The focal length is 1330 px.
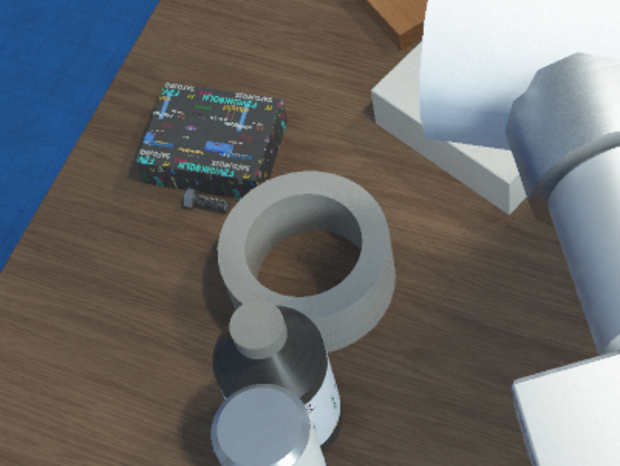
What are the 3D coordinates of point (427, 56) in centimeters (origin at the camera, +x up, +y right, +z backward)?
(7.0, 4.7, -53.0)

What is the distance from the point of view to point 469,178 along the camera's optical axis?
90.3 centimetres

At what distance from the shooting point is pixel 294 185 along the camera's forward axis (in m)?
0.877

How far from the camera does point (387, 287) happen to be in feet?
2.816

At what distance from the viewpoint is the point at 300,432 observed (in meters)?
0.696

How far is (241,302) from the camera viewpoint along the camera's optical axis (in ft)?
2.749

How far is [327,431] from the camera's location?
812 mm

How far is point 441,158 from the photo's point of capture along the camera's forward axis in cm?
91.3

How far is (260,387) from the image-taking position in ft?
2.335

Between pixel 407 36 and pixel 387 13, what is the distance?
2.3 cm

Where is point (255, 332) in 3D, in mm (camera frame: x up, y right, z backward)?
(-54, -29, -729)

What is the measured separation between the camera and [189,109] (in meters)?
0.944

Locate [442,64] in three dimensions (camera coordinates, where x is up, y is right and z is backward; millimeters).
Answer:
(67, 53, -529)

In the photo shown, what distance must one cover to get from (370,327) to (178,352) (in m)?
0.127
